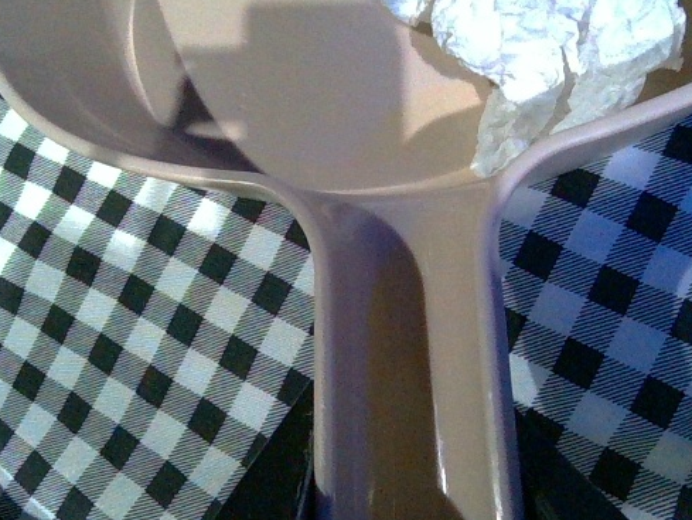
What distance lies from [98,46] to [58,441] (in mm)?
125

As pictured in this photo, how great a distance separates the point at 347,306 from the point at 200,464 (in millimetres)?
94

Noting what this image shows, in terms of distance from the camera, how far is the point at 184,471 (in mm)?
158

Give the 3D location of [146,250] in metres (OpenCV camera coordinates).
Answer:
(-0.062, -0.003, 0.176)

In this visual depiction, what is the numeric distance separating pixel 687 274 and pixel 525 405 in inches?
2.04

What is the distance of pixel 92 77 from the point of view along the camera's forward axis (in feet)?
0.566

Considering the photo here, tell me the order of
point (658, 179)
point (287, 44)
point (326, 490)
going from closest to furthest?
point (326, 490)
point (658, 179)
point (287, 44)

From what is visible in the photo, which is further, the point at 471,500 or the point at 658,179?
the point at 658,179

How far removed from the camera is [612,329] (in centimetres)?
14.0

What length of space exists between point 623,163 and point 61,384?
6.93 inches

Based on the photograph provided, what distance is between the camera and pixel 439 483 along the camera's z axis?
80 millimetres

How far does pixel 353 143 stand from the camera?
0.163 meters

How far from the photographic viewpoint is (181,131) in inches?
7.12

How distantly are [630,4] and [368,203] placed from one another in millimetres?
91

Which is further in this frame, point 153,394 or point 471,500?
point 153,394

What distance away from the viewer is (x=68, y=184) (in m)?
0.185

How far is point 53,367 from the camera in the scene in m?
0.177

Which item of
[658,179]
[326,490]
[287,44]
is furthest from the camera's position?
[287,44]

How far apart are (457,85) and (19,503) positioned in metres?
0.178

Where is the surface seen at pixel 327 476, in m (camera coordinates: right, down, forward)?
(-0.003, 0.030, 0.076)

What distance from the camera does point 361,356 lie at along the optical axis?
0.289 feet

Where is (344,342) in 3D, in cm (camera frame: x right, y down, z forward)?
(0.0, 1.3, 8.7)
